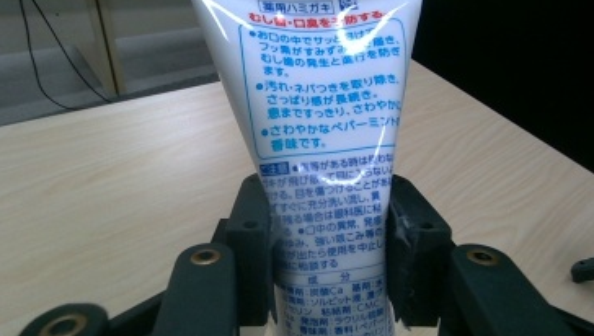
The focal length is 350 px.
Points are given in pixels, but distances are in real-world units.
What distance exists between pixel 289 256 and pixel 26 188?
0.318 m

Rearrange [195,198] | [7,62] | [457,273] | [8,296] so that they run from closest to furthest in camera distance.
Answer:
1. [457,273]
2. [8,296]
3. [195,198]
4. [7,62]

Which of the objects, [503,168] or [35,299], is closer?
[35,299]

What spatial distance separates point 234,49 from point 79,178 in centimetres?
30.3

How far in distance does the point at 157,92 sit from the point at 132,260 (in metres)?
1.415

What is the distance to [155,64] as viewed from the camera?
158.5 cm

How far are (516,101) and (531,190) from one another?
0.401m

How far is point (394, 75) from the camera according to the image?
0.279ft

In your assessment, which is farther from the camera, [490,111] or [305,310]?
[490,111]

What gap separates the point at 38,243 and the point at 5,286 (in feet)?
0.118

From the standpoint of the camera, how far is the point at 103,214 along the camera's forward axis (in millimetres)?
296

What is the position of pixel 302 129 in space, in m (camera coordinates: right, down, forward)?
(0.001, -0.009, 0.083)

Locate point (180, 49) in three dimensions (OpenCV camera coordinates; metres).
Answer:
(-0.548, -0.555, 1.655)

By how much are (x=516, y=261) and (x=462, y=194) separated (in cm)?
8.5

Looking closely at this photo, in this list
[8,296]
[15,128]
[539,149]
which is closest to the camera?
[8,296]

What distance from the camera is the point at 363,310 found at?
0.284ft

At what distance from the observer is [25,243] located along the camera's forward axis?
0.265 m

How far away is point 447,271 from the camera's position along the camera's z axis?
2.92 inches

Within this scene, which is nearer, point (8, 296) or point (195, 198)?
point (8, 296)

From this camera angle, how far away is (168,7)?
1.348 metres

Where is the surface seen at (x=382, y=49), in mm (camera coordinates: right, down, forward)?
(20, -28, 84)

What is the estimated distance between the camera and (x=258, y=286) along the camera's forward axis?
0.252 ft

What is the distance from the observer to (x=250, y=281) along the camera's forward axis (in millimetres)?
76
